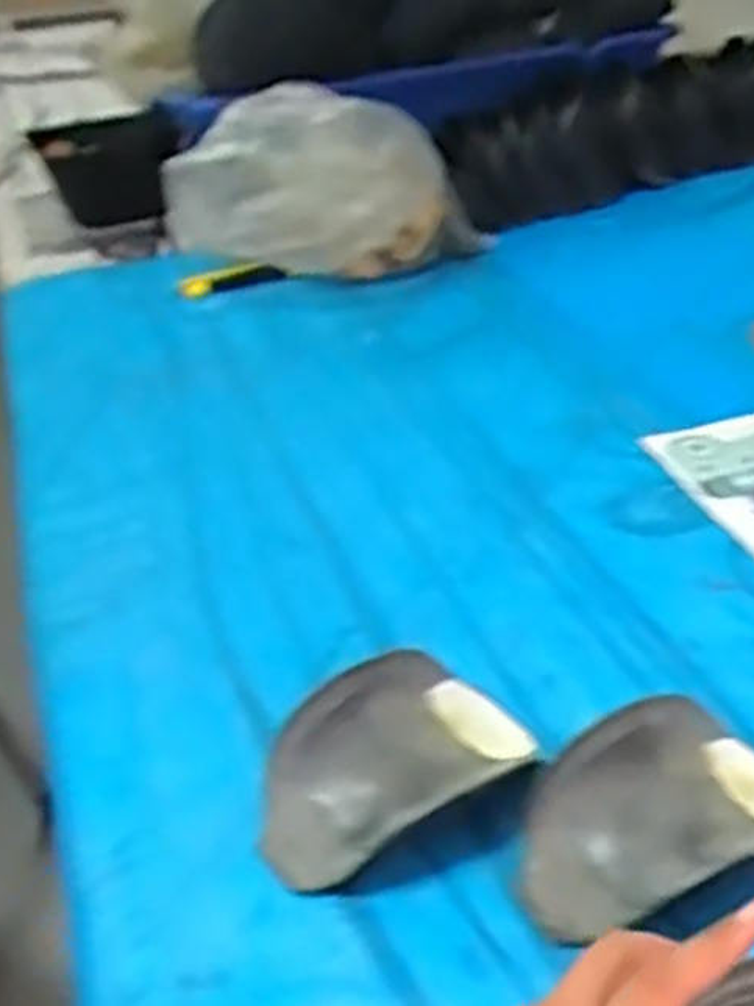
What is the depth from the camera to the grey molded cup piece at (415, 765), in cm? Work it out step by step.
Edges: (262, 854), (497, 703)
Real size parallel to the image plane ~ 14.0 cm
Size in the image = sqrt((497 - 262)**2 + (854 - 703)**2) = 279 px
Focal length ~ 1160 px
Depth = focal length * real size / size in the image = 1160 * 14.0 / 279 = 58.2 cm
